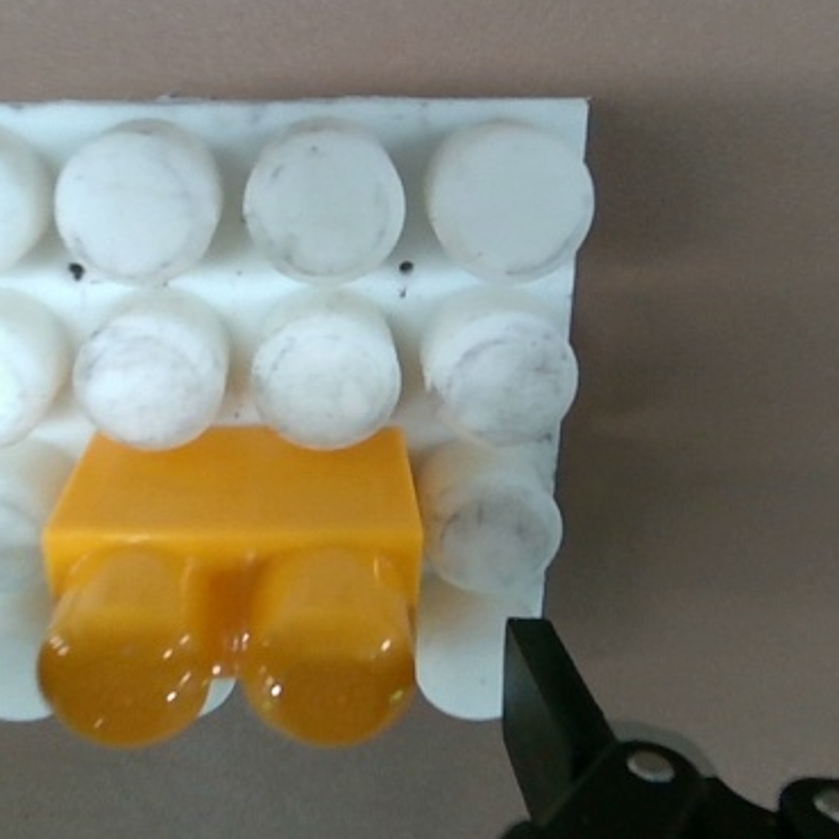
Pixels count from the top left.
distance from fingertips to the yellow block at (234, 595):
3 centimeters
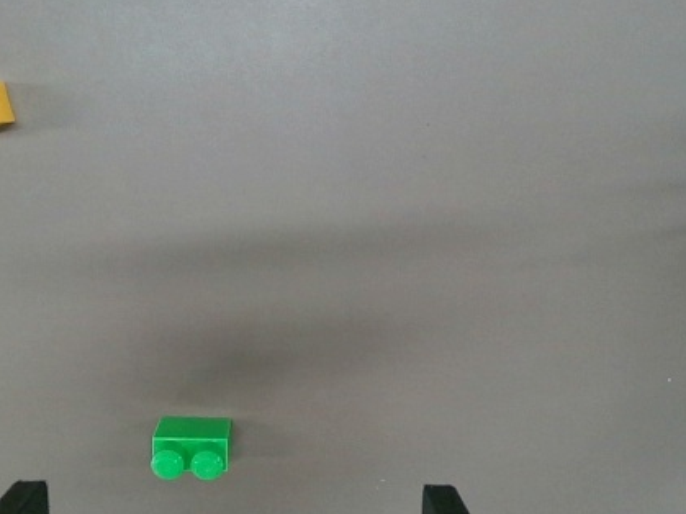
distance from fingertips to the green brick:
39 centimeters
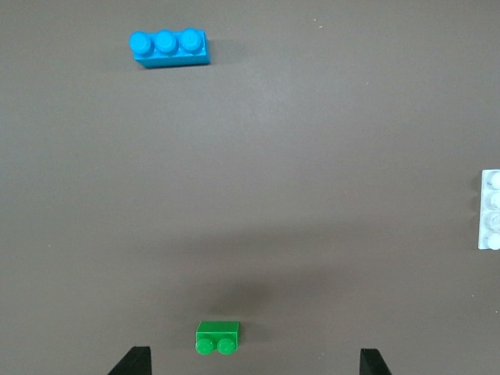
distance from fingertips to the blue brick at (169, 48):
42 centimeters
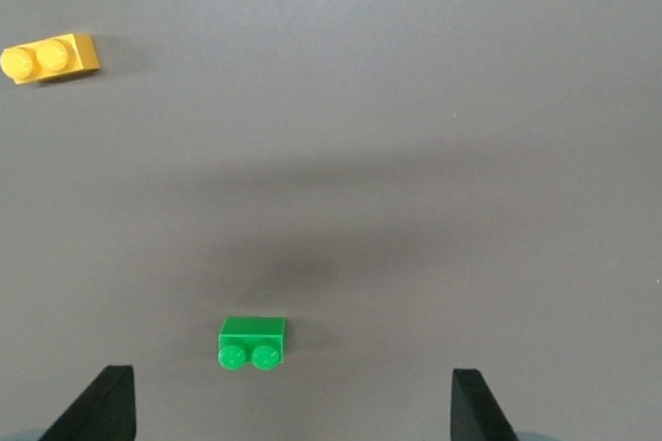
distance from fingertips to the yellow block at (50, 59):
40 centimeters
